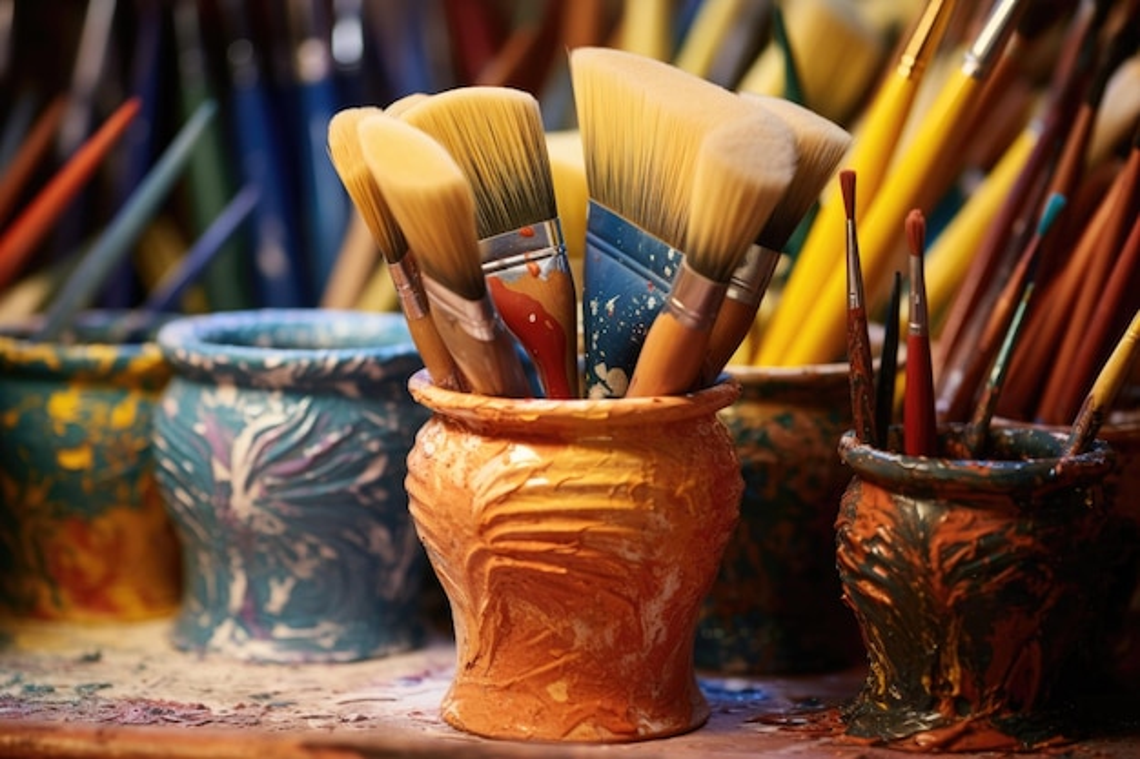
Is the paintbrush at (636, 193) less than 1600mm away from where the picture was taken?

yes

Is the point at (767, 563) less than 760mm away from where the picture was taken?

no

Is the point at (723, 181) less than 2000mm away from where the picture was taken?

yes

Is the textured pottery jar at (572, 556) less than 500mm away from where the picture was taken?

no

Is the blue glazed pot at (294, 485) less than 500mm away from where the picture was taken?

no

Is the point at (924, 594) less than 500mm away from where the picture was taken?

no

